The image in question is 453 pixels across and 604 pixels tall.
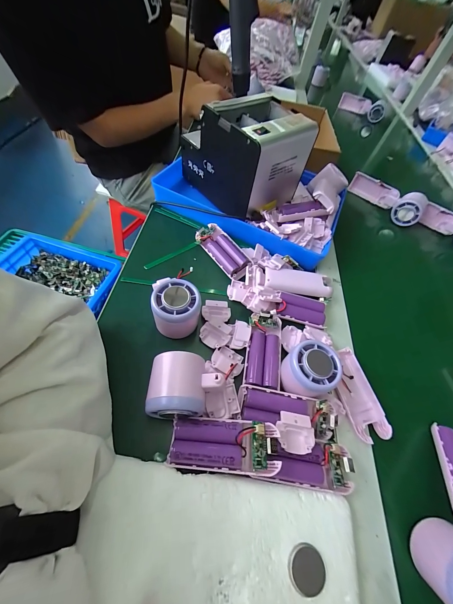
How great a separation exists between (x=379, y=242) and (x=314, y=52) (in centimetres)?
75.9

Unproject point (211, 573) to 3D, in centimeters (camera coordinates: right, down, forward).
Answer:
(-1.2, 21.5, 19.1)

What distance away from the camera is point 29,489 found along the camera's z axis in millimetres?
158

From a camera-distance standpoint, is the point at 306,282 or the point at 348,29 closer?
the point at 306,282

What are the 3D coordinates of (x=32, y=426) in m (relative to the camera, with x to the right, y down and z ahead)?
(-0.143, 0.092, 0.178)

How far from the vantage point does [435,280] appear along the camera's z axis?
0.632m

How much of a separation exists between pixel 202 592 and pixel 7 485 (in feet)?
0.538

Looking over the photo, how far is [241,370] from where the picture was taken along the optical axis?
0.289 metres

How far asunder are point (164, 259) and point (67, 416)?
0.789ft

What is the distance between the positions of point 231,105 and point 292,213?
0.594 ft

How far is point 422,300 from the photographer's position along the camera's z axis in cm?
66.7

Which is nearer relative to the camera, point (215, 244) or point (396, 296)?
point (215, 244)

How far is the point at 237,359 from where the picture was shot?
30.1 cm

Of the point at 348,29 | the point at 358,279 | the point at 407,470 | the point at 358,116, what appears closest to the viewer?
the point at 407,470

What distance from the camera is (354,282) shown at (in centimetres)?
70.3

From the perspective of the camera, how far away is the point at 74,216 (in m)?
1.486

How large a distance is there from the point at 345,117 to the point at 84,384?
1135 millimetres

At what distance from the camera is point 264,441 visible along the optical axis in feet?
0.738

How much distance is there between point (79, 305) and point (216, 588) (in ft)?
0.897

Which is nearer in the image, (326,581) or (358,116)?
(326,581)

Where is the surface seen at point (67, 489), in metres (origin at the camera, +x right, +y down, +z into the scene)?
(-0.116, 0.137, 0.177)

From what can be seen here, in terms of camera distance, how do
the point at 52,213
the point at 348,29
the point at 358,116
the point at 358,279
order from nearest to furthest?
the point at 358,279 → the point at 358,116 → the point at 52,213 → the point at 348,29

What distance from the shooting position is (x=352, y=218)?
23.43 inches
